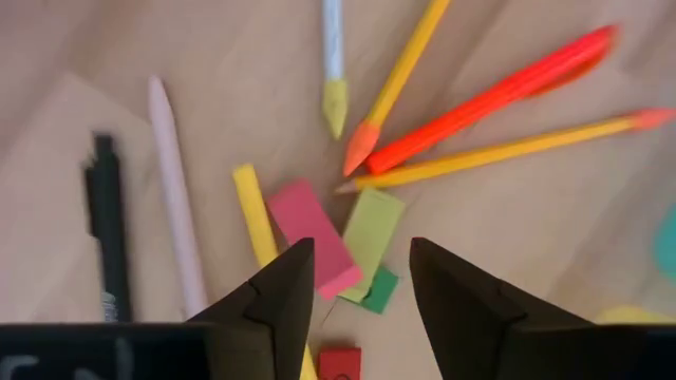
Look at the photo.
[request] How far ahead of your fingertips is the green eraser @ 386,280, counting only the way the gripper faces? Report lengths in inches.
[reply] 1.5 inches
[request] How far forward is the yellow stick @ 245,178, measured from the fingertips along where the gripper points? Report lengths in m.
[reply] 0.037 meters
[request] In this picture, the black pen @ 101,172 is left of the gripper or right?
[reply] left
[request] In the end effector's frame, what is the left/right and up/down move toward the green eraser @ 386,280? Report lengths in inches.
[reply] right by 0.5 inches, down by 1.5 inches
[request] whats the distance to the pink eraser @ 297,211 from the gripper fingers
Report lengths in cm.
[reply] 4.4 centimeters
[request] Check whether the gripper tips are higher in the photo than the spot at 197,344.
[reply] yes
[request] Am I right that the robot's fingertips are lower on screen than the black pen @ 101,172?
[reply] yes
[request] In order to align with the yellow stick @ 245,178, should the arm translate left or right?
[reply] left
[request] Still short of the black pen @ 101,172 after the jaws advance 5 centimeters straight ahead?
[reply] no
